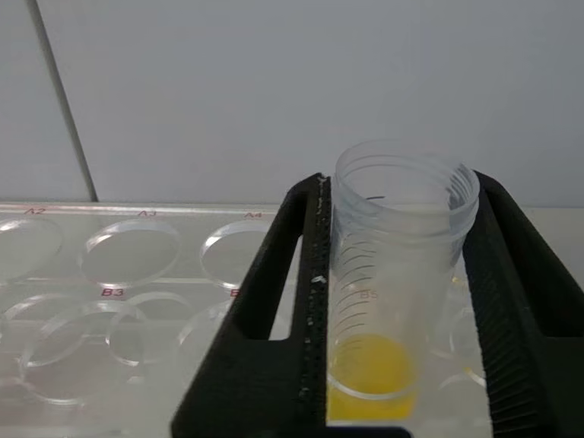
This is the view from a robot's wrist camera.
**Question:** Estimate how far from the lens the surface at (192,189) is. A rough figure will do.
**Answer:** About 0.29m

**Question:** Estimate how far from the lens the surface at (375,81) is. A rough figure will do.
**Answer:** About 0.25m

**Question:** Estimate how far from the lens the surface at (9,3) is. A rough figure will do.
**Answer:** About 0.24m

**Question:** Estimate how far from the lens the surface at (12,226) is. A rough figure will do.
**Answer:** About 0.28m

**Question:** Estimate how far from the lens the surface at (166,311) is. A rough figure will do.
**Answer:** About 0.22m

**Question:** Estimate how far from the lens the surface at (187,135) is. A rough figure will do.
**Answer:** About 0.27m

